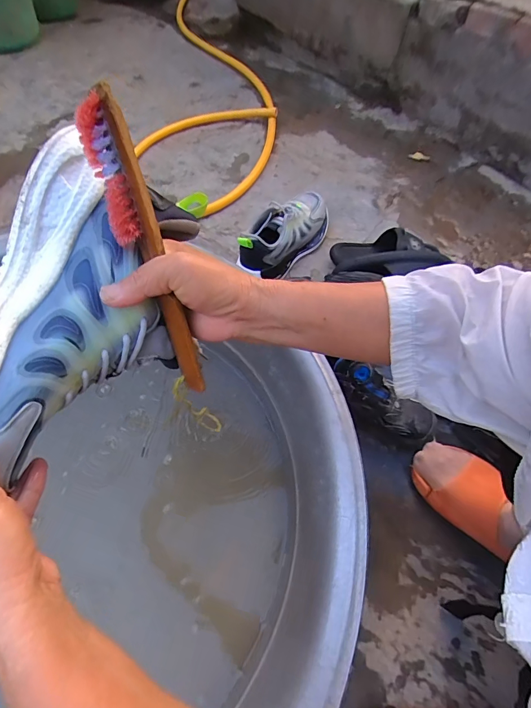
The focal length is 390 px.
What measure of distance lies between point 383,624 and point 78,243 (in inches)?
22.64

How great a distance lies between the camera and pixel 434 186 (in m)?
0.985

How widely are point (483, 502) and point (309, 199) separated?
0.662m

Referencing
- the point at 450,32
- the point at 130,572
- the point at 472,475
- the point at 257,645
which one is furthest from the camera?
the point at 450,32

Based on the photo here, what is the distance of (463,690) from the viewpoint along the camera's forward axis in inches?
18.59

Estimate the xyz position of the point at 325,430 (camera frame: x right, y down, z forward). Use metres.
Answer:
(0.065, 0.084, 0.421)

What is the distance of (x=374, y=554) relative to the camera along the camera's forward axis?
0.553 meters

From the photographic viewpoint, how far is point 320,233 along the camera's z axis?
2.806 feet

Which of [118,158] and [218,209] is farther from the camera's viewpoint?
[218,209]

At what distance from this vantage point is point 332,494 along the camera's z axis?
39.3 cm

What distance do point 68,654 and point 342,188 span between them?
101.7cm

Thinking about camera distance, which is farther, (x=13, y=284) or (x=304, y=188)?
(x=304, y=188)

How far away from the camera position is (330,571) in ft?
1.188

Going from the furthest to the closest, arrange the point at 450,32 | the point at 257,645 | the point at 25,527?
the point at 450,32 → the point at 257,645 → the point at 25,527

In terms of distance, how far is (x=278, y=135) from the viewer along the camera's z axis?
1104 mm

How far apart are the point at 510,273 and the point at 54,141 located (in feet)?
1.150

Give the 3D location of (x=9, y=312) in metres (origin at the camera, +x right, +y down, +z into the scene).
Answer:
(-0.174, -0.028, 0.262)

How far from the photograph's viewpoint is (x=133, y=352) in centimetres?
29.0

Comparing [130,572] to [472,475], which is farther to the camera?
[472,475]

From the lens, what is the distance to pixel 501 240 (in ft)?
2.790

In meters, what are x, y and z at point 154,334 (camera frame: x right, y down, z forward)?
(-0.086, -0.015, 0.300)

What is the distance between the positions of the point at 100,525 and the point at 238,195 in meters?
0.782

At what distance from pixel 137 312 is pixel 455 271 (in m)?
0.251
